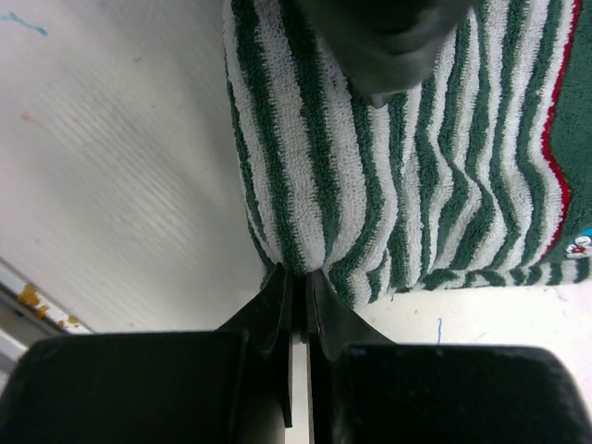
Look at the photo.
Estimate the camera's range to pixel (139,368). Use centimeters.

3.2 centimeters

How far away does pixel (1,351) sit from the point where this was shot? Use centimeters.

17.3 centimeters

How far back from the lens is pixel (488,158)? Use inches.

6.7 inches

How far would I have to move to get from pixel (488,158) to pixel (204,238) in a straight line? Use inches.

5.6 inches

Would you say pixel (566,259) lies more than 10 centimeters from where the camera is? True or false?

true

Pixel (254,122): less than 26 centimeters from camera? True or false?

true

